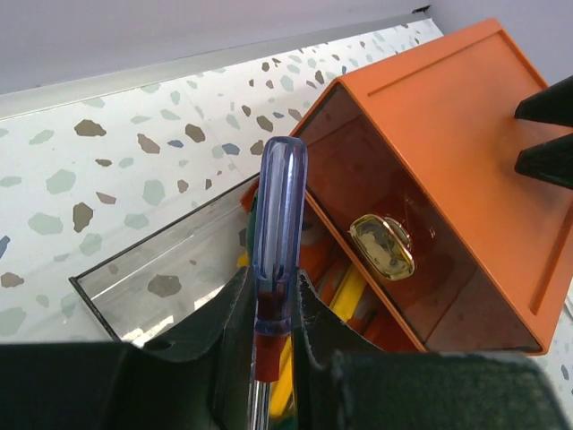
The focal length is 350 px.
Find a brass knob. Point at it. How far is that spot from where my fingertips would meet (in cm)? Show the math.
Where the fingertips would meet: pixel (272, 275), depth: about 14.8 cm
Brass knob: pixel (382, 241), depth: about 18.6 cm
Ahead = object depth - fingertip depth = 18.6 - 14.8 = 3.8 cm
Right of the fingertips: about 5.6 cm
Down from the fingertips: about -1.2 cm
Total distance = sqrt(ahead^2 + right^2 + down^2) = sqrt(3.8^2 + 5.6^2 + (-1.2)^2) = 6.9 cm
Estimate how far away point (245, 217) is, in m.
0.28
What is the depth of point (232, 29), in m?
0.35
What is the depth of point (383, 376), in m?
0.03
